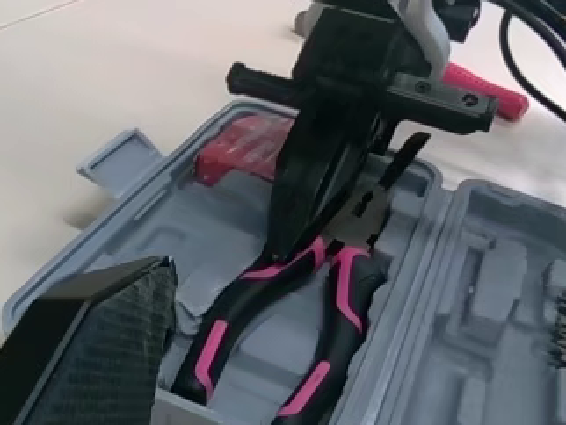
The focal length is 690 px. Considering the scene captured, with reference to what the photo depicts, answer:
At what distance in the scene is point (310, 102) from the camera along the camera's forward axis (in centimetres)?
28.5

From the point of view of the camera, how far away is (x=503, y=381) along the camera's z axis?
0.251 m

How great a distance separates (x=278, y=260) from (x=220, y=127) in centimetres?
10.1

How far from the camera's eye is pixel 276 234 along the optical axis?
0.902ft

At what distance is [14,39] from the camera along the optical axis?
16.59 inches

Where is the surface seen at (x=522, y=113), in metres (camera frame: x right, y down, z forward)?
(0.168, -0.069, 0.470)

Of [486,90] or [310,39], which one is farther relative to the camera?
[486,90]

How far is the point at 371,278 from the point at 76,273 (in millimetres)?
111

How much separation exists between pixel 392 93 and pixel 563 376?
0.127 m

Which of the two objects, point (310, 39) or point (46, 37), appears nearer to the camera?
point (310, 39)

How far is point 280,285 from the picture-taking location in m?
0.267

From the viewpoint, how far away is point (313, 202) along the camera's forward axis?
0.903 feet

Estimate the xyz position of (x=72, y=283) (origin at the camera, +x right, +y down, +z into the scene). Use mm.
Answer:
(-25, 9, 86)

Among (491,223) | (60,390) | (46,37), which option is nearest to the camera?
(60,390)

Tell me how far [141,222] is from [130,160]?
3.4 cm

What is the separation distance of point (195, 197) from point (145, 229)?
30mm

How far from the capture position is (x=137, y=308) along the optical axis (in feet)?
0.292

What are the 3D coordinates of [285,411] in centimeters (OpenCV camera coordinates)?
(0.1, 6.4, 22.1)

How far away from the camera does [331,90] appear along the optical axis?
0.904 feet

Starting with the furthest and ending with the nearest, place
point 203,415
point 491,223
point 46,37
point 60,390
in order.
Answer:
point 46,37 > point 491,223 > point 203,415 > point 60,390

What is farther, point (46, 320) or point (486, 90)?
point (486, 90)

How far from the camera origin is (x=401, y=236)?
30.6cm

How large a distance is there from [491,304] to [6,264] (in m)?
0.191
